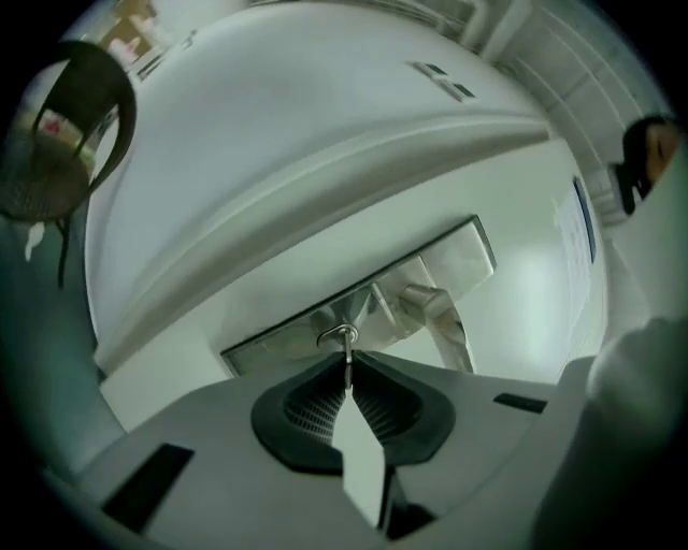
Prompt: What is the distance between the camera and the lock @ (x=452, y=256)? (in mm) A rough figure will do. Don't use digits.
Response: one hundred forty-six millimetres

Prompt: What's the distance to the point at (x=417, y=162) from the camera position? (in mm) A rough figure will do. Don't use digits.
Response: one hundred eighty-three millimetres

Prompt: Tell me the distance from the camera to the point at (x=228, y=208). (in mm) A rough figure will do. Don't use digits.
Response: one hundred ninety-one millimetres

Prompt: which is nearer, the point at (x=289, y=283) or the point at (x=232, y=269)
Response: the point at (x=289, y=283)

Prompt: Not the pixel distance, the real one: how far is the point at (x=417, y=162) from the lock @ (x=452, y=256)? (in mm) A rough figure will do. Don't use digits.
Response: one hundred thirty-seven millimetres

